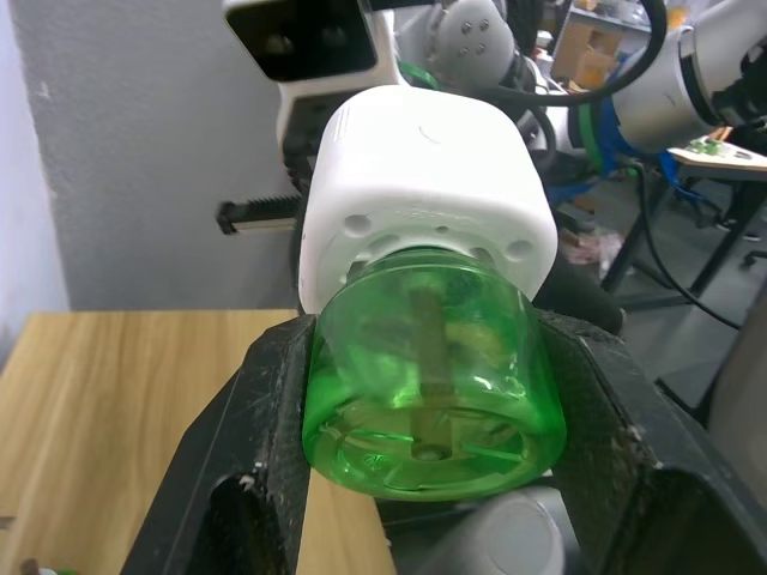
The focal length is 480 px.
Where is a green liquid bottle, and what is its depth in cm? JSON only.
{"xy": [433, 404], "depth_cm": 6.9}
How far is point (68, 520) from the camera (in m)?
0.334
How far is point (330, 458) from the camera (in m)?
0.078
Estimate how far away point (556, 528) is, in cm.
37.3
